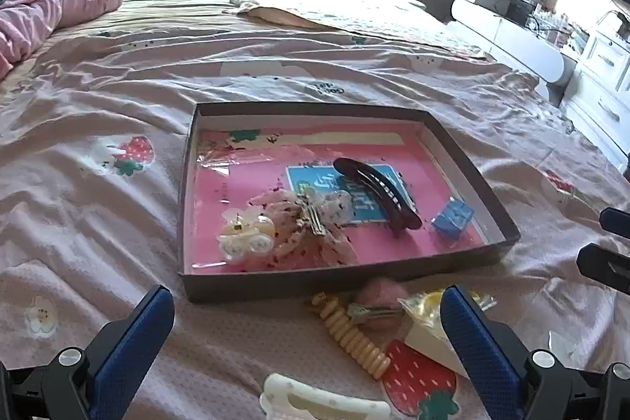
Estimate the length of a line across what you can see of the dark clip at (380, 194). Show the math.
Actual size ≈ 9.5 cm
Edge pixels: (346, 157), (413, 229)
Apparent size = √((413 - 346)² + (229 - 157)²) = 98 px
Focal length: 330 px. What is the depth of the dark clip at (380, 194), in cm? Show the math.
Depth = focal length · actual size / apparent size = 330 · 9.5 / 98 = 32.0 cm
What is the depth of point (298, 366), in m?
0.197
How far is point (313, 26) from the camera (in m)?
0.756
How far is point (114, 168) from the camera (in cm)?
30.2
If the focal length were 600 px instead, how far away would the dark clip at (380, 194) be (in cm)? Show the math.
Depth = focal length · actual size / apparent size = 600 · 9.5 / 98 = 58.2 cm
